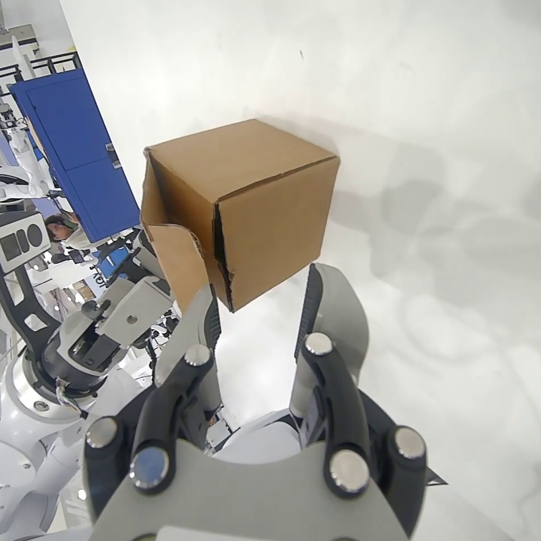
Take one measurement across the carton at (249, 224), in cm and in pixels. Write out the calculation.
Real span ~ 9.9 cm
Endpoints: (223, 126), (267, 290)
Apparent span = sqrt((267 - 223)**2 + (290 - 126)**2) = 170 px
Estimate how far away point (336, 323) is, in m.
0.09
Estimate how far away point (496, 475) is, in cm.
16.4
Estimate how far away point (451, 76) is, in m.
0.10
